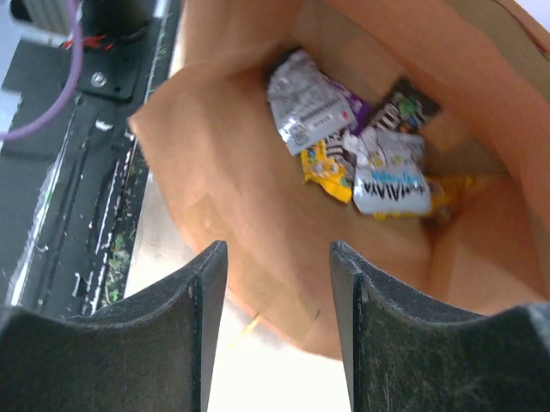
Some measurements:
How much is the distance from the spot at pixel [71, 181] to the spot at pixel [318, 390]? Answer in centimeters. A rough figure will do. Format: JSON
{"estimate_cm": 32}
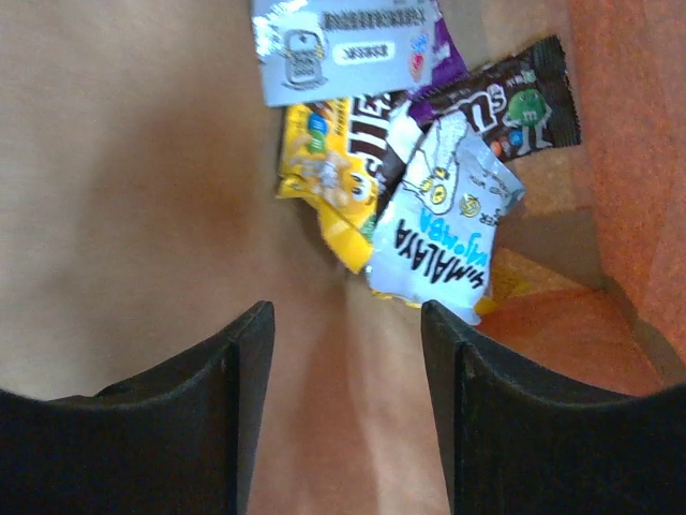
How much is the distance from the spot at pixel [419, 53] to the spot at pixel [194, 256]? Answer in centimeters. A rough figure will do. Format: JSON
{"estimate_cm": 14}
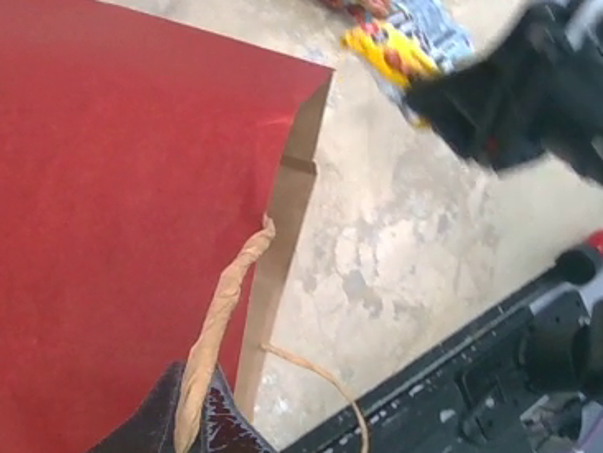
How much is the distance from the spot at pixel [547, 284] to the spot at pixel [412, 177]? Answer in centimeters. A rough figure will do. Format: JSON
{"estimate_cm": 20}
